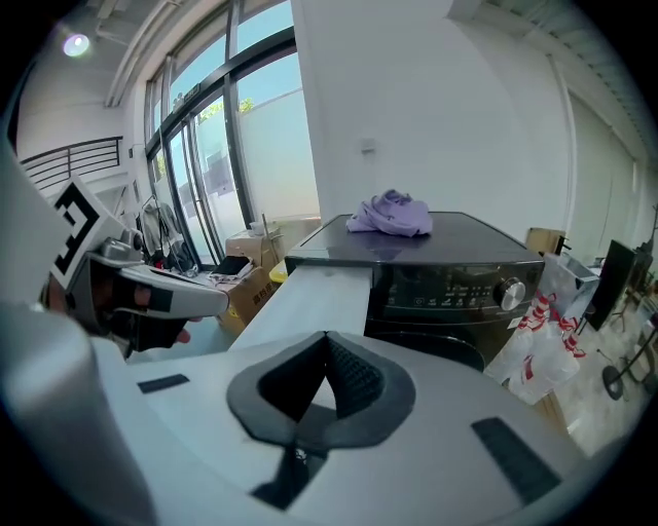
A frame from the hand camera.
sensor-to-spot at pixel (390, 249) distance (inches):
12
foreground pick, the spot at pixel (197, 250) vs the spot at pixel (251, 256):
spot at pixel (251, 256)
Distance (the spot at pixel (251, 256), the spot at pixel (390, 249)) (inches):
46
